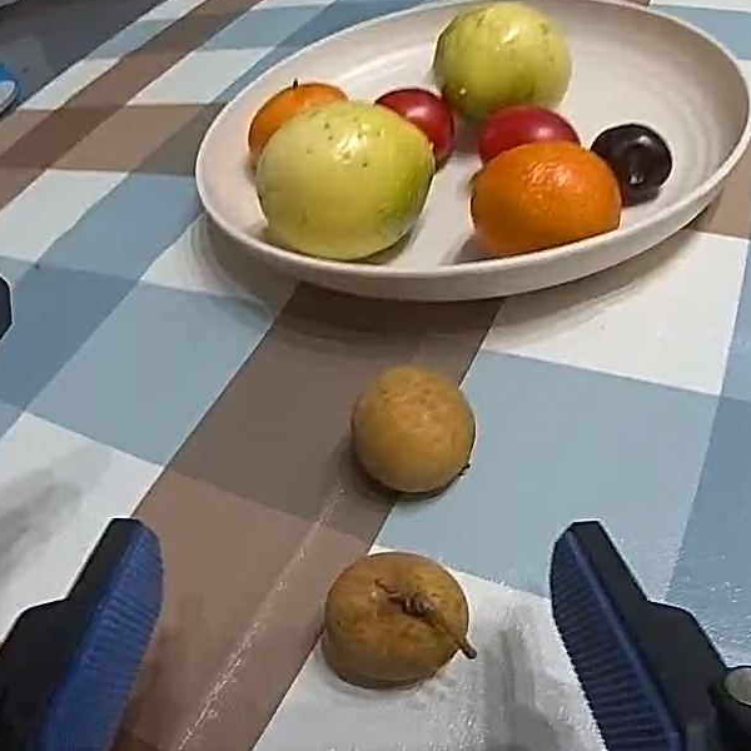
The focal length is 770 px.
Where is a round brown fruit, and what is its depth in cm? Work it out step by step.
Position in the image: (413, 428)
Opposite edges: (413, 366), (413, 498)
Apparent size = 498 − 366 = 132 px
Physical size ≈ 2.9 cm
Depth = focal length × physical size / apparent size = 770 × 2.9 / 132 = 16.9 cm
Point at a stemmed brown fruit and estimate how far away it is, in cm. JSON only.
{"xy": [394, 618], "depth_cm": 13.2}
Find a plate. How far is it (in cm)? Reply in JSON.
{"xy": [724, 81], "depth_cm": 23.8}
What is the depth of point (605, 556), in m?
0.103
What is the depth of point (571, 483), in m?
0.169
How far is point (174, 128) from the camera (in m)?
0.362
